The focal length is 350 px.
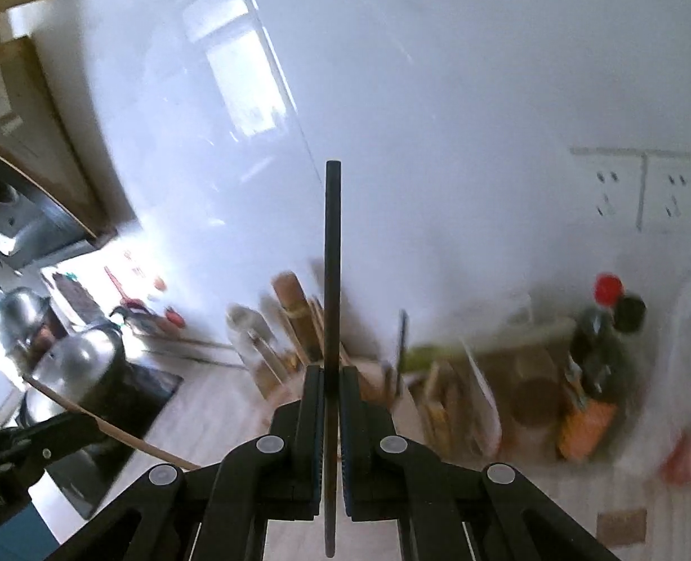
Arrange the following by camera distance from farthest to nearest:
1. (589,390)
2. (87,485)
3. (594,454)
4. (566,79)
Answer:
(87,485), (594,454), (589,390), (566,79)

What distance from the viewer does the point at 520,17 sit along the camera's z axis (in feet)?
0.67

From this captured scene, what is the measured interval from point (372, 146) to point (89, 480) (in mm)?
786

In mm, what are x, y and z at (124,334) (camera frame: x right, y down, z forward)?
(-621, 151, 829)

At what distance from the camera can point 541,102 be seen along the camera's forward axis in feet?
0.81

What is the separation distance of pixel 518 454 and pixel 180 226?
0.57m

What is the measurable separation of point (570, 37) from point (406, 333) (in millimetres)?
415

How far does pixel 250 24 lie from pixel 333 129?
14.8 cm

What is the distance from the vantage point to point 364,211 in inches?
15.21

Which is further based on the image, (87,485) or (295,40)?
(87,485)

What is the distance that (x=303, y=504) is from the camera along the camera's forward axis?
0.06 meters

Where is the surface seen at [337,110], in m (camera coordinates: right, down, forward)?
(-0.007, -0.170, 0.318)

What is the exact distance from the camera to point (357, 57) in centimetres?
27.6

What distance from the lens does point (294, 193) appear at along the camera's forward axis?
39.9 cm

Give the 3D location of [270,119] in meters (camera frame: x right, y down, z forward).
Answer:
(-0.080, -0.176, 0.344)

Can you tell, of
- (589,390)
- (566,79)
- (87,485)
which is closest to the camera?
(566,79)

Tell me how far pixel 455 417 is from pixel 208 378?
515mm

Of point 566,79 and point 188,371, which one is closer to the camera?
point 566,79

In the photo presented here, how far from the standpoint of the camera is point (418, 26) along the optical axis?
241 mm

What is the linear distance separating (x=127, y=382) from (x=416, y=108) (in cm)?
73.6

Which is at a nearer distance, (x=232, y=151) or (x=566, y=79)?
(x=566, y=79)

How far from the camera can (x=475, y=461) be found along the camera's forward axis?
38.6 centimetres

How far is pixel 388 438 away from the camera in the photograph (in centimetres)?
7.7
